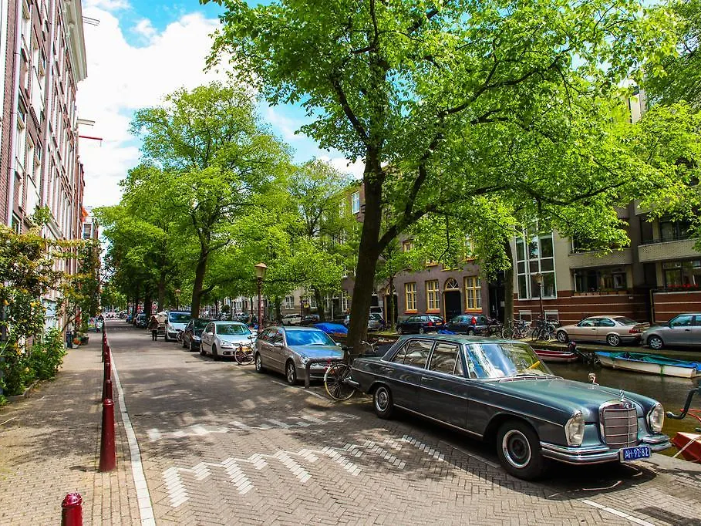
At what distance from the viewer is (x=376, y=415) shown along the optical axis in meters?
8.62

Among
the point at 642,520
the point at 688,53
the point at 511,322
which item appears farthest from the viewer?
the point at 511,322

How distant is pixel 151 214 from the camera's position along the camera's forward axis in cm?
3358

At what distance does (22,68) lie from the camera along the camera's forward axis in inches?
620

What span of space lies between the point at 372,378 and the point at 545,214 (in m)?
6.62

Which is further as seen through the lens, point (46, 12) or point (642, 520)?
point (46, 12)

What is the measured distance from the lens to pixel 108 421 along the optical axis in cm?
564

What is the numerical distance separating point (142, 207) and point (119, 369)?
18.5 meters

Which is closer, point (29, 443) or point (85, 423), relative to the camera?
point (29, 443)

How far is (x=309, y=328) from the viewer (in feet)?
47.0

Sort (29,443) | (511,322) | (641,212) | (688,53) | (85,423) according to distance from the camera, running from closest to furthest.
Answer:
(29,443) → (85,423) → (688,53) → (511,322) → (641,212)

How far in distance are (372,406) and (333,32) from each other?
24.6 feet

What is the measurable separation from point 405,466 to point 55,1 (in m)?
25.3

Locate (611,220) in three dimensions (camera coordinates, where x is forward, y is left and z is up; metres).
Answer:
(13.19, -7.29, 1.17)

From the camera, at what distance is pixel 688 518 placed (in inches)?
175

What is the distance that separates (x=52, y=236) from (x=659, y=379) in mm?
25261

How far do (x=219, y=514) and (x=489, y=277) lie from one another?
97.2ft

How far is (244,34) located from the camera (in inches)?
391

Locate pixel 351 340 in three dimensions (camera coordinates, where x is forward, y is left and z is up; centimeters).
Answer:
(1220, -2, -198)

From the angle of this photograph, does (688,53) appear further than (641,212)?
No

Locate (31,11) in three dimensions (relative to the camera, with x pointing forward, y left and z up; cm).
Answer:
(1652, 1091, 858)

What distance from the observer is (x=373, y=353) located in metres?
10.5

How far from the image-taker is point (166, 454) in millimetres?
6454
